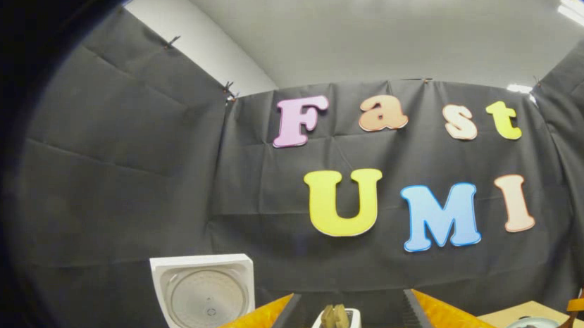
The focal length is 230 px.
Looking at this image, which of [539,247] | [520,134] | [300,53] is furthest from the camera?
[300,53]

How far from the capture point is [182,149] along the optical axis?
1.069 meters

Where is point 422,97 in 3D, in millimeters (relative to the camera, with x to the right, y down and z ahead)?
(655, -433, 1009)

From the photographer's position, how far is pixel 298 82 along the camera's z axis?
9.967 ft

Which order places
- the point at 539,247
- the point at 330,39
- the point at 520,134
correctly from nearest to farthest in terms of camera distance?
the point at 539,247, the point at 520,134, the point at 330,39

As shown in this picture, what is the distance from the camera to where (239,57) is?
2435 millimetres

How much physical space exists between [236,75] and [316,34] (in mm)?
1012

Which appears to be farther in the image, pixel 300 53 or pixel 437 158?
pixel 300 53

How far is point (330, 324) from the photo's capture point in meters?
0.492

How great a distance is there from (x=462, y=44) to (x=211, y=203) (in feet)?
8.972

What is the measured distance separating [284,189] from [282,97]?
672 millimetres

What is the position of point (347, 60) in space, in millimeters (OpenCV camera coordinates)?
(577, -1460, 2451)

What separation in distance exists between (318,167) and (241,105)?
2.503 feet

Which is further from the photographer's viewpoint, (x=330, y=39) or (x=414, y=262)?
(x=330, y=39)

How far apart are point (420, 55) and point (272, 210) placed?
2405 millimetres

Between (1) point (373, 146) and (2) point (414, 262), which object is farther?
(1) point (373, 146)

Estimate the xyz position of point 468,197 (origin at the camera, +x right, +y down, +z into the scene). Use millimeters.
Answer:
(741, 141, 733)

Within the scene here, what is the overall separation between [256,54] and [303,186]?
94.07 inches

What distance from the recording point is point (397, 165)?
0.920 m

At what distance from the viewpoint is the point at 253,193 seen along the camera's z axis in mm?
1118

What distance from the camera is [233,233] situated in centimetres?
106.1

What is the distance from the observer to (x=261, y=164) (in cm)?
118.3

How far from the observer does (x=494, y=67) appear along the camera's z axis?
5.068ft
